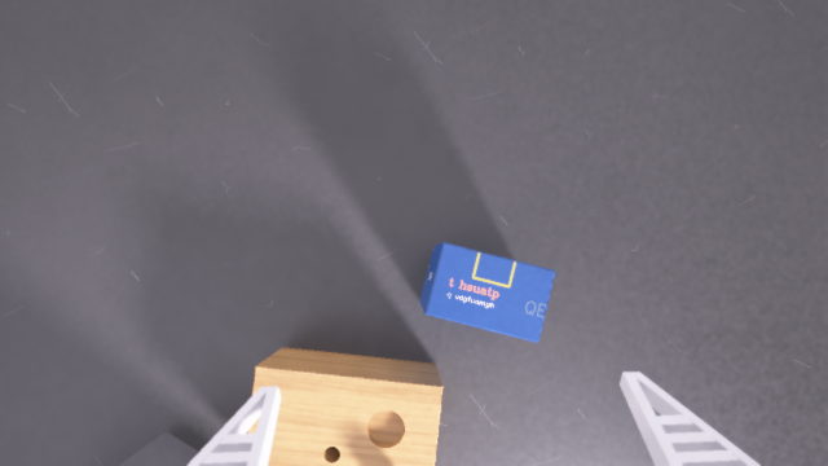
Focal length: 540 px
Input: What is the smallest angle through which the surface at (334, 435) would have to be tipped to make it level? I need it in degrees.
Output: ~0°
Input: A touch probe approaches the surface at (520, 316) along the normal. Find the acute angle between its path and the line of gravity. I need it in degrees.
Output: ~0°
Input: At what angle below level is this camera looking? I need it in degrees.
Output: ~87°
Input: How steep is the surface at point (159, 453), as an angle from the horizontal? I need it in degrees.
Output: ~90°
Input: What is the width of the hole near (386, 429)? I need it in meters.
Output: ~0.02 m
